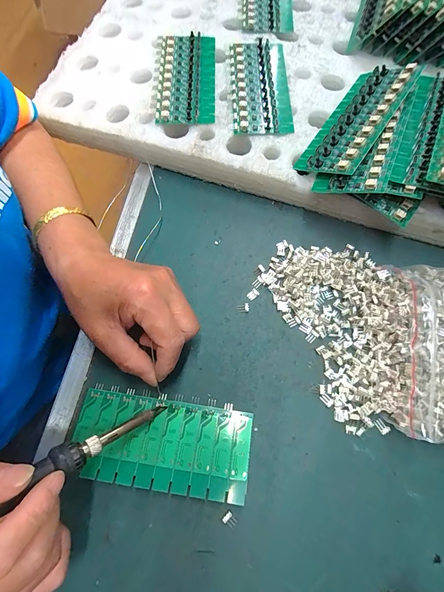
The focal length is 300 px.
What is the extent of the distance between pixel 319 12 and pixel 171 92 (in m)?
0.229

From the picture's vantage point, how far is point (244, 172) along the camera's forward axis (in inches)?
11.62

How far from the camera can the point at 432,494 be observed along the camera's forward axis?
0.226 meters

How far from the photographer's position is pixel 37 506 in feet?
0.520

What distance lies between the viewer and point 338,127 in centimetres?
28.7

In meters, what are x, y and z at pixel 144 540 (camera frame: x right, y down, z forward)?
(-0.057, 0.181, 0.219)

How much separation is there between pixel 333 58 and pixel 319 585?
504mm

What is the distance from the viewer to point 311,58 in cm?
34.9

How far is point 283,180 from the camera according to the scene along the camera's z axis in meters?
0.290

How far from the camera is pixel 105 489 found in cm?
22.9

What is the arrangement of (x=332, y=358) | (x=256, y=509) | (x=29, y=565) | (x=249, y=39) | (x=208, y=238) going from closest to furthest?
(x=29, y=565) < (x=256, y=509) < (x=332, y=358) < (x=208, y=238) < (x=249, y=39)

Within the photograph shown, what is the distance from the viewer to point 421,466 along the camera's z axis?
23.2 cm

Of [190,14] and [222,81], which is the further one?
[190,14]

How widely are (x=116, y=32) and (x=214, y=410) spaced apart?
46.3 cm

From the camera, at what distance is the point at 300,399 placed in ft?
0.823

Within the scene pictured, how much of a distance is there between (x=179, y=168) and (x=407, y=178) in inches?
8.72

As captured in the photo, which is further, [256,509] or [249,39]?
[249,39]

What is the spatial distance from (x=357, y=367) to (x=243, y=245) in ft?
0.504

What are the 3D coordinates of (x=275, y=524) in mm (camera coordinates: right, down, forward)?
(40, 169, 220)

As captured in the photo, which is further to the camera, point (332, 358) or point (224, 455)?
point (332, 358)

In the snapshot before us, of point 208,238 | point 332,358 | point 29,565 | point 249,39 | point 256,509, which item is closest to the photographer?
point 29,565

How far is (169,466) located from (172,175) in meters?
0.287

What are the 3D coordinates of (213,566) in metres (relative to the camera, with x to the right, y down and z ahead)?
(-0.006, 0.194, 0.213)
